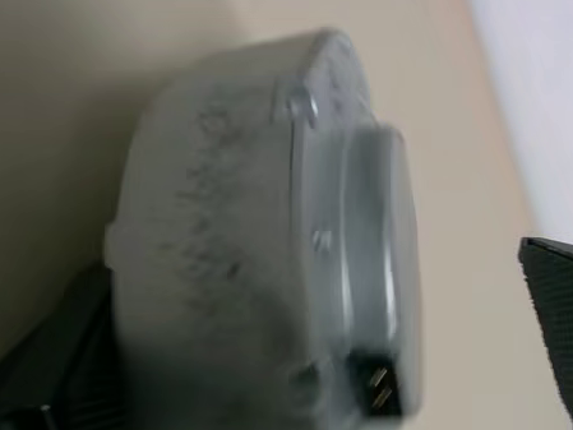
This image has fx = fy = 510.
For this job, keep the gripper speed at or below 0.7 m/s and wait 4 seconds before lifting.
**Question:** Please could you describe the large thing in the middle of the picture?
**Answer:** It is a blurry, grey, rounded object with faint dark markings on its side.

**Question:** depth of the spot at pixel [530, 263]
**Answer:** Seen from the camera, the spot at pixel [530, 263] lies at a depth of 3.8 in.

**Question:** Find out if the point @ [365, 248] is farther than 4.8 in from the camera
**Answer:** No

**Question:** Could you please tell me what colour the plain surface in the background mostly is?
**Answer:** Mostly beige or tan

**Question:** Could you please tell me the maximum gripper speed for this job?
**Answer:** 0.7 m/s

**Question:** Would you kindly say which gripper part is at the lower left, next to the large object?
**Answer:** A black gripper finger

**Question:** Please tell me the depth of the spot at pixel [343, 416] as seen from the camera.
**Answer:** Looking through the camera, the spot at pixel [343, 416] is about 2.7 in away.

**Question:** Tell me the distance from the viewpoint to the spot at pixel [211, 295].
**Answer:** From the lens, the spot at pixel [211, 295] is about 2.6 in away.

